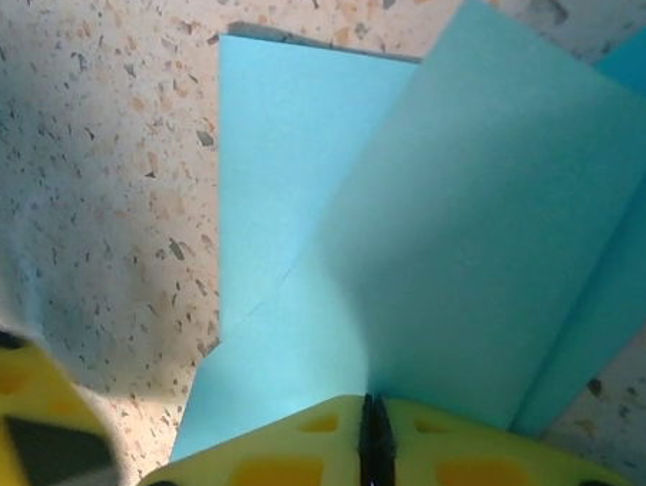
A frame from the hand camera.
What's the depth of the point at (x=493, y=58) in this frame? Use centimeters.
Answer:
6.4 centimeters.
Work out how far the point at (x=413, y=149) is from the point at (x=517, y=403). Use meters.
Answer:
0.037 meters.
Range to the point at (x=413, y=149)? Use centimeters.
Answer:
7.4 centimeters.
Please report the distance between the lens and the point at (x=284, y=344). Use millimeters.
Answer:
102 millimeters.
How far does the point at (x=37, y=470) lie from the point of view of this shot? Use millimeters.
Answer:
119 millimeters.
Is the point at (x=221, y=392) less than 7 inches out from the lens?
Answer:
Yes.
